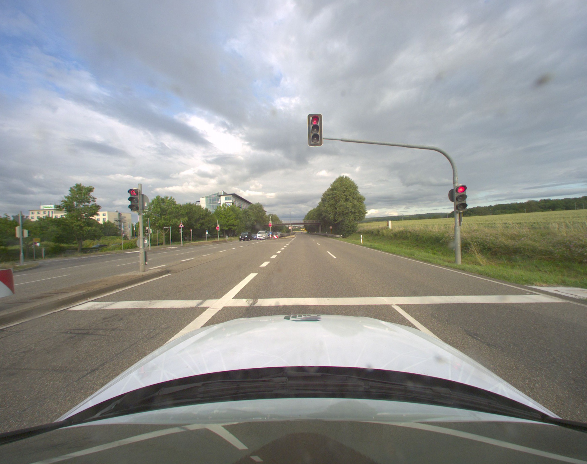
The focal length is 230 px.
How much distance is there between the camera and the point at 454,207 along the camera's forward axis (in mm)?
9979

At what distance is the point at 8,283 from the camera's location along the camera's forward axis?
4.54 metres

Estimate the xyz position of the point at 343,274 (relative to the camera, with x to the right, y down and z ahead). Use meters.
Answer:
(1.71, 1.44, 7.64)

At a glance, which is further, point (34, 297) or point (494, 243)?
point (494, 243)

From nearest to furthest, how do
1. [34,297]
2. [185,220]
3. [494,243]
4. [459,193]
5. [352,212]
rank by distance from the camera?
[34,297], [459,193], [494,243], [352,212], [185,220]

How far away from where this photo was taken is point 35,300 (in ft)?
16.8

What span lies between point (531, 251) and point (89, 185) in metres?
60.8

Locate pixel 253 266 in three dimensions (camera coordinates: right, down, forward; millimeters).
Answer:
(-1767, 1510, 10127)

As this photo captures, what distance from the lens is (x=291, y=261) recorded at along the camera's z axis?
11504 mm

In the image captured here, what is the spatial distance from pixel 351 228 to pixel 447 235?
31.0 m

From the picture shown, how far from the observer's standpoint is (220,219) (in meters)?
76.7

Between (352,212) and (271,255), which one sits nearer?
(271,255)

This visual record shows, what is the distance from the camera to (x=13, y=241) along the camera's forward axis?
41437 millimetres

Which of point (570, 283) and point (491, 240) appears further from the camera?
point (491, 240)

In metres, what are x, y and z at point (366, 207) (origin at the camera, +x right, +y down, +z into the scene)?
(15.27, -4.97, 46.35)

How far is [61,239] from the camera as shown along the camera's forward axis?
43.1 meters

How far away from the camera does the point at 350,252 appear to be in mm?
15525

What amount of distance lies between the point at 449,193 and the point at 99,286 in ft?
44.2

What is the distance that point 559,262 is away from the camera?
8.31 meters

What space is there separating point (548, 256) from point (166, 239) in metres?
64.4

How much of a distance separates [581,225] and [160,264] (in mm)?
24377

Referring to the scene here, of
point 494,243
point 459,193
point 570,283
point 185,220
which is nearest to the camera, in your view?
point 570,283

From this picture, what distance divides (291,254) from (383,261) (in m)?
6.23
